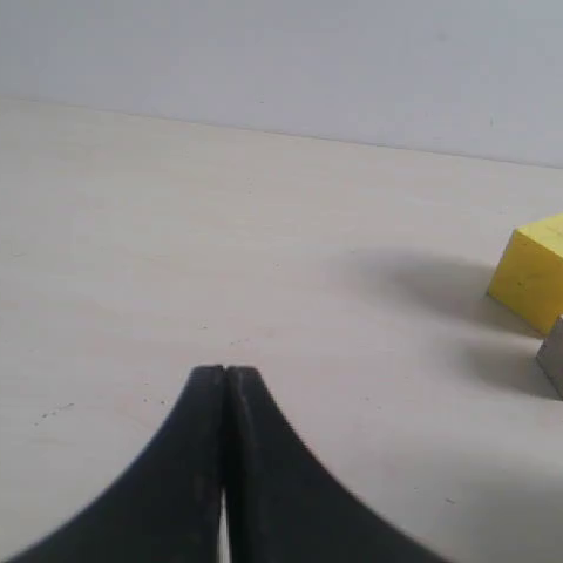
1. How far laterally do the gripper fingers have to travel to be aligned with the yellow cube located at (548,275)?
right: 22.0cm
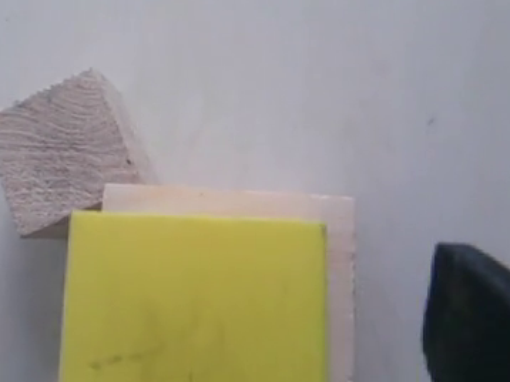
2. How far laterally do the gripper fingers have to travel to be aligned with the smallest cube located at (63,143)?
left: 4.7cm
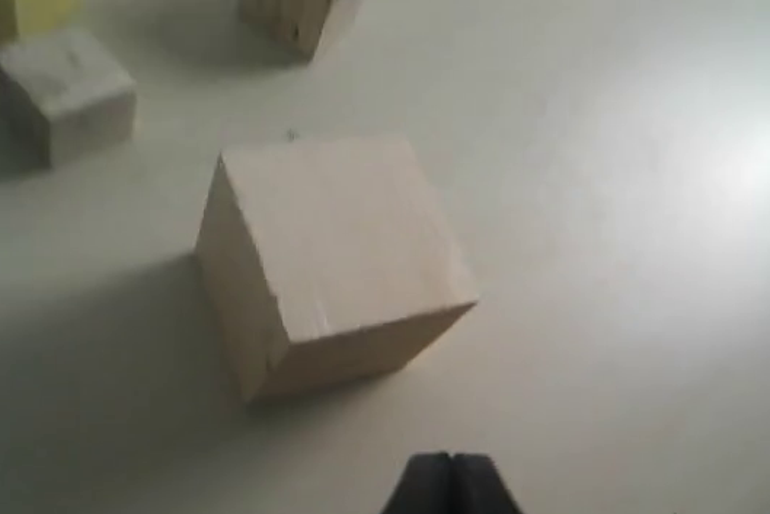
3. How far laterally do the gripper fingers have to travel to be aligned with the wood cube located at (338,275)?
left: 4.1cm
